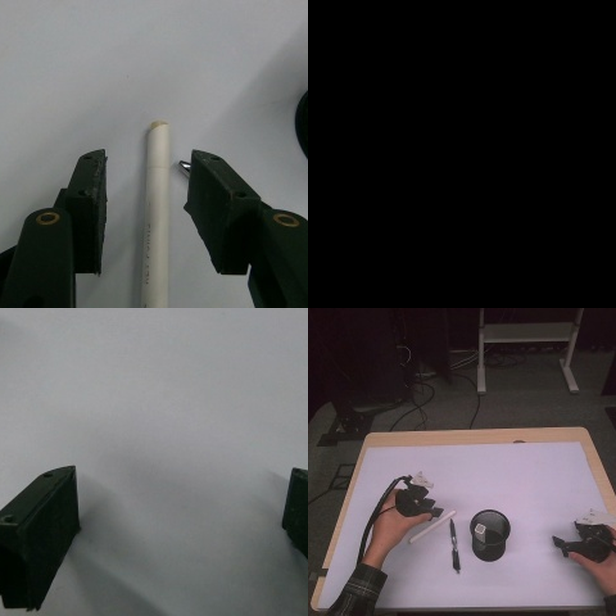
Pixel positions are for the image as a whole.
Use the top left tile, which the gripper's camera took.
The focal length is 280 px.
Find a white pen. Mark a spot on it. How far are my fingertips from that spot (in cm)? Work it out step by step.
Where the fingertips would meet: at (148, 172), depth ≈ 11.4 cm
White pen: at (156, 212), depth ≈ 14.6 cm
Ahead = object depth - fingertip depth = 14.6 - 11.4 = 3.2 cm
Right of the fingertips ≈ 0.7 cm
Down from the fingertips ≈ 2.3 cm
Distance = √(ahead² + right² + down²) = √(3.2² + 0.7² + 2.3²) = 4.0 cm
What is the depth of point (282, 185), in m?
0.16
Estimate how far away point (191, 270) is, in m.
0.14
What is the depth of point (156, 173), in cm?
15.5
